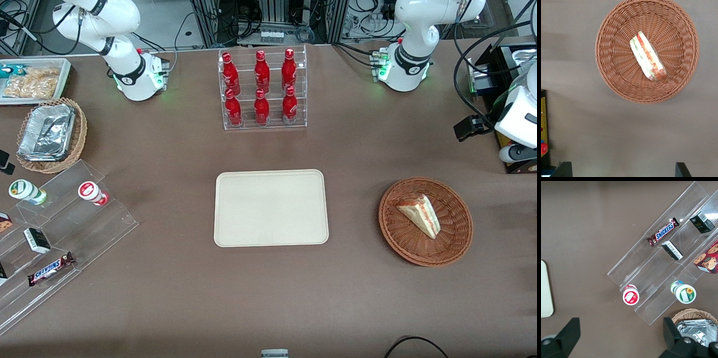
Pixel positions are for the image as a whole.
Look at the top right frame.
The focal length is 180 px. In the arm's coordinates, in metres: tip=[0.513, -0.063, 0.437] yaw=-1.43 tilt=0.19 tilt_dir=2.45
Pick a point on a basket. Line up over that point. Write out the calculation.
Basket: at (614, 65)
Going straight down, the gripper lands at: (651, 87)
Gap right in the image ≈ -0.120 m
Gap up in the image ≈ 0.066 m
Image right, in the arm's axes = (cos(yaw), sin(yaw)) = (cos(-1.43), sin(-1.43)) = (0.140, -0.990)
Image up, in the arm's axes = (-sin(yaw), cos(yaw)) = (0.990, 0.140)
Move = gap right · image right + gap up · image up = -0.120 · (0.140, -0.990) + 0.066 · (0.990, 0.140) = (0.049, 0.128) m
New position = tip + move = (0.513, -0.063) + (0.049, 0.128) = (0.562, 0.065) m
Distance to move = √(0.049² + 0.128²) = 0.137 m
Lined up already (within 0.02 m)? 0.137 ≥ 0.02, so no
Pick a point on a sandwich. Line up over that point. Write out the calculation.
Sandwich: at (647, 56)
Going straight down, the gripper lands at: (651, 87)
Gap right in the image ≈ -0.008 m
Gap up in the image ≈ 0.094 m
Image right, in the arm's axes = (cos(yaw), sin(yaw)) = (cos(-1.43), sin(-1.43)) = (0.140, -0.990)
Image up, in the arm's axes = (-sin(yaw), cos(yaw)) = (0.990, 0.140)
Move = gap right · image right + gap up · image up = -0.008 · (0.140, -0.990) + 0.094 · (0.990, 0.140) = (0.092, 0.021) m
New position = tip + move = (0.513, -0.063) + (0.092, 0.021) = (0.605, -0.042) m
Distance to move = √(0.092² + 0.021²) = 0.094 m
Lined up already (within 0.02 m)? 0.094 ≥ 0.02, so no
